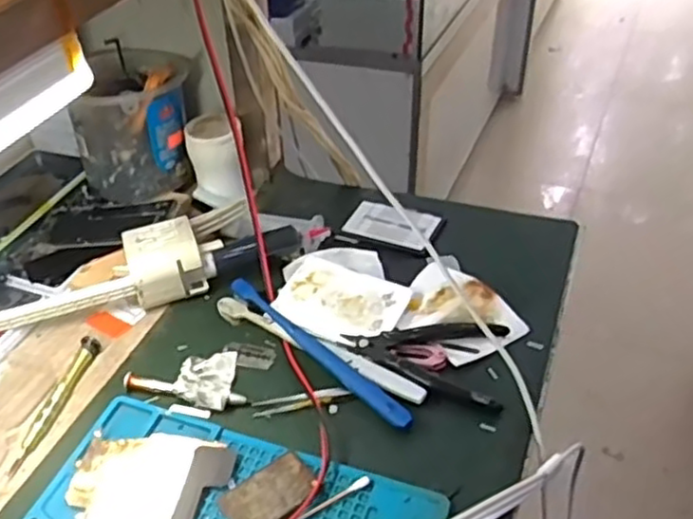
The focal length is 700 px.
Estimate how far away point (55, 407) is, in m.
0.520
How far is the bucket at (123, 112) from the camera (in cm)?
70.8
